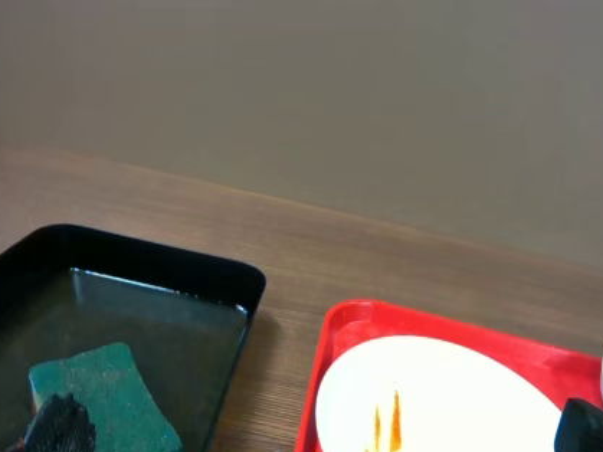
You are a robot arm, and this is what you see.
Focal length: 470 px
I need to line up with the green sponge at (140, 446). How far sideways? Give it in cm.
Answer: 9.2 cm left
Am I to the right of the deep black tray at (85, 288), meaning I should slide left?
Answer: yep
How much higher or lower than the tool line is the green sponge at (140, 446), as seen by the wrist camera? Give it in cm.
Answer: 11.4 cm down
